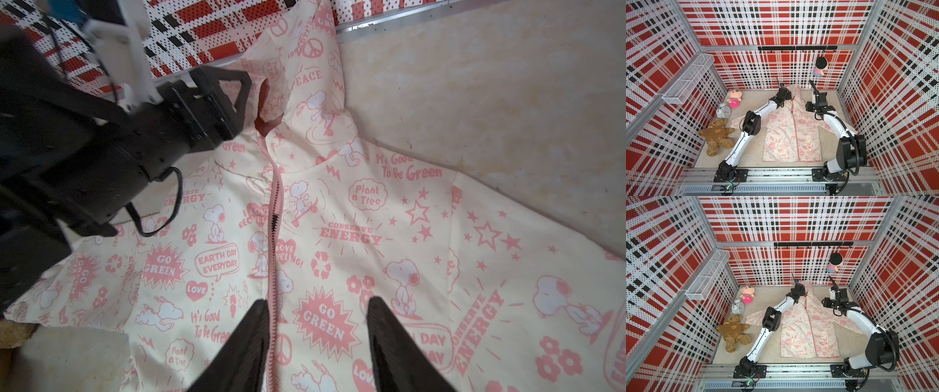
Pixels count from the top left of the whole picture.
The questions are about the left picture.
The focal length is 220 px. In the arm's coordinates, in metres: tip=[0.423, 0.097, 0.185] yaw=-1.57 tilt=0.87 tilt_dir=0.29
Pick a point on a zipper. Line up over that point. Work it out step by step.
Zipper: pixel (274, 237)
Where the gripper would land: (361, 297)
Offset right in the picture ≈ -0.112 m
Offset up in the picture ≈ 0.066 m
Picture right, in the arm's axes = (cos(yaw), sin(yaw)) = (cos(-1.57), sin(-1.57)) = (0.001, -1.000)
Picture up, in the arm's axes = (-sin(yaw), cos(yaw)) = (1.000, 0.001)
Move = offset right × picture right + offset up × picture up = -0.112 × (0.001, -1.000) + 0.066 × (1.000, 0.001) = (0.066, 0.112) m
Goal = tip + move = (0.423, 0.097) + (0.066, 0.112) = (0.489, 0.209) m
Distance to move = √(0.066² + 0.112²) = 0.130 m
Lined up already (within 0.02 m)? 0.130 ≥ 0.02, so no
